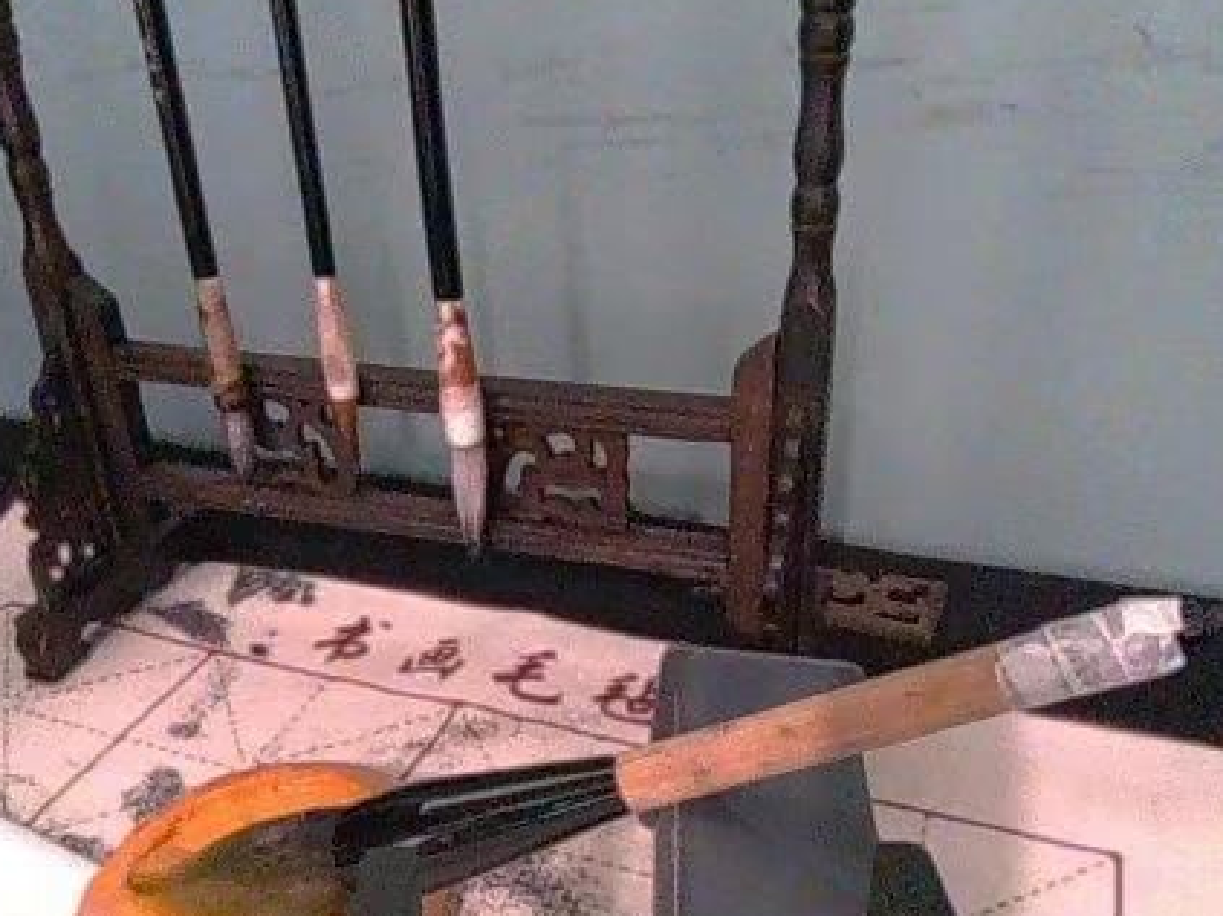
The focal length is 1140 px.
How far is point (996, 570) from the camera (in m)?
0.434
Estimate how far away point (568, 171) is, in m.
0.429
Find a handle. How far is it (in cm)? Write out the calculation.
Position in the image: (1126, 642)
Edge pixels: (615, 776), (1183, 628)
Apparent size = sqrt((1183 - 615)**2 + (776 - 628)**2) = 587 px
Real size ~ 11.3 cm
Distance = focal length * real size / apparent size = 1140 * 11.3 / 587 = 21.9 cm
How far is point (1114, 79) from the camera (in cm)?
34.8
